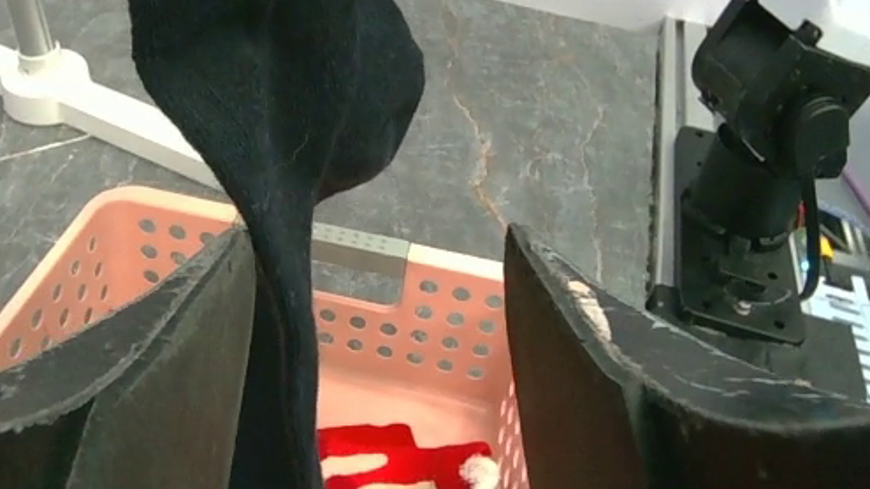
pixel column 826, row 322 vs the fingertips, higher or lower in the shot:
lower
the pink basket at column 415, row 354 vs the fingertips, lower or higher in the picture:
lower
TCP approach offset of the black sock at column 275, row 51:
3cm
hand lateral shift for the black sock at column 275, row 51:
left by 2cm
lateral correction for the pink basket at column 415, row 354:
right
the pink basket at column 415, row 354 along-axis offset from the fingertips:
7cm
